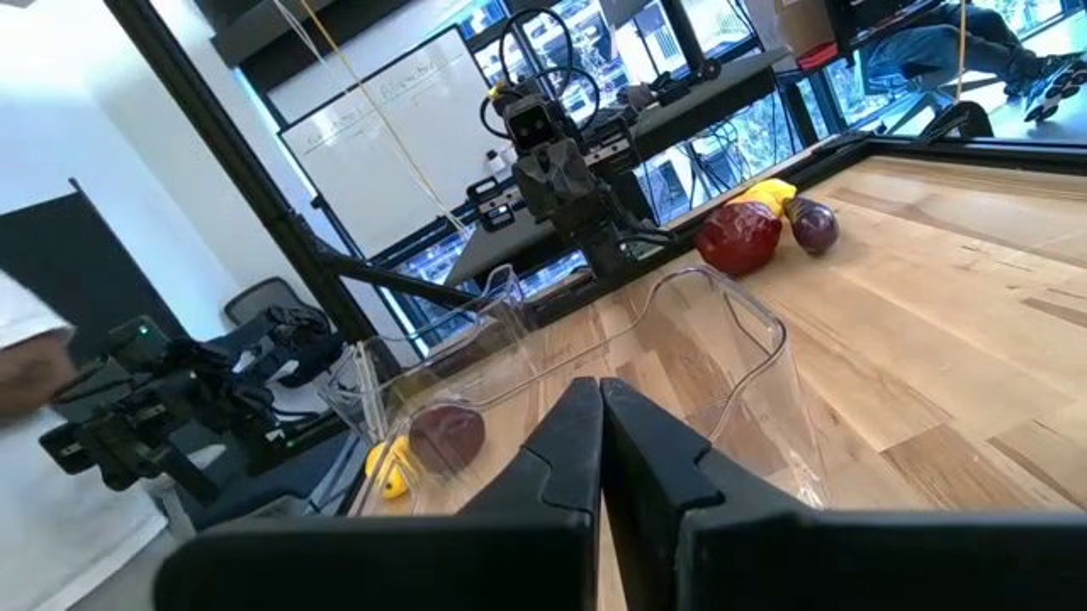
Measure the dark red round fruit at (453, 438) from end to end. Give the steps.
Actual size ≈ 7.0 cm
Opposite edges: (410, 438), (483, 438)
Size in pixels = 483 − 410 = 73 px
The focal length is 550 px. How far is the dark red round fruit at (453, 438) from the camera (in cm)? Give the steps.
Distance from the camera = focal length × actual size / size in pixels = 550 × 7.0 / 73 = 52.7 cm
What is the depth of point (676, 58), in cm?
144.7
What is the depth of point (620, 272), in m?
0.765
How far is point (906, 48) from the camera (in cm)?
251.9
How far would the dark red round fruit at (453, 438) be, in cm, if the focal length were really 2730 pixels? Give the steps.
Distance from the camera = focal length × actual size / size in pixels = 2730 × 7.0 / 73 = 261.8 cm
